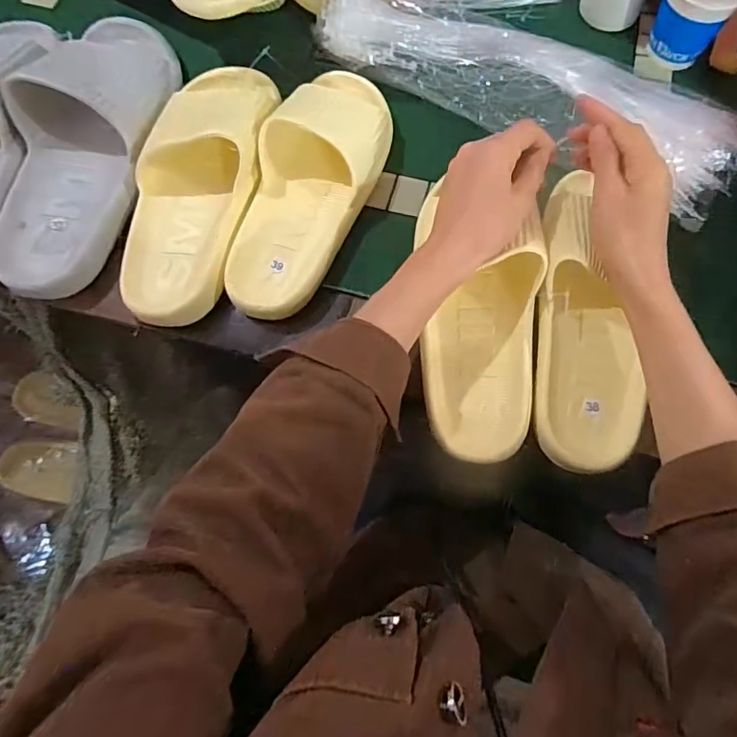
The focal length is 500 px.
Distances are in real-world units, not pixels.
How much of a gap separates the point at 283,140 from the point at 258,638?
13.77 inches

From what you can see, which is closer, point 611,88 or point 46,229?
point 611,88

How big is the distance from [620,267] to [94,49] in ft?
1.784

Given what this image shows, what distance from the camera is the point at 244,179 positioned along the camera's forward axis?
0.431 m

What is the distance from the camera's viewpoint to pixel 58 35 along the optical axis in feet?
1.649

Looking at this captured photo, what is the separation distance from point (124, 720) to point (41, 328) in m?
0.520

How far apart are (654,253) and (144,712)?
1.171 ft

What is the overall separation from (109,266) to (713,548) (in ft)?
1.631

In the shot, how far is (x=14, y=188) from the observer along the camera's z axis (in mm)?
469

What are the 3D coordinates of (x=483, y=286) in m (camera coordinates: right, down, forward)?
(0.098, -0.071, 0.400)

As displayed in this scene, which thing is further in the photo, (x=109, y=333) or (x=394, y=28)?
(x=109, y=333)

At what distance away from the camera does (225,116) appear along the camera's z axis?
0.428m

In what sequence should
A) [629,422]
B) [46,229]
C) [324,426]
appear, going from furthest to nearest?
1. [46,229]
2. [629,422]
3. [324,426]

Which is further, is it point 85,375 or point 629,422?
point 85,375

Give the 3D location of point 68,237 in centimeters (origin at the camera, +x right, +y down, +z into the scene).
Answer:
(-25.3, -11.9, 45.4)

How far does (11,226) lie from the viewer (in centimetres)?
45.9

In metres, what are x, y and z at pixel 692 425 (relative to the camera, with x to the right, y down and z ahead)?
(0.206, 0.034, 0.304)

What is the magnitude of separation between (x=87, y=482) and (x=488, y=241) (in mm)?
514

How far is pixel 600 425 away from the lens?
0.366m

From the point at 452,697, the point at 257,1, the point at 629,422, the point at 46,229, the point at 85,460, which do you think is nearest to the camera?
the point at 452,697

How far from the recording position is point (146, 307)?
16.74 inches

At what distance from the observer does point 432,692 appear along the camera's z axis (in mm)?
263

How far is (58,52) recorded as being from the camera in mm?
482
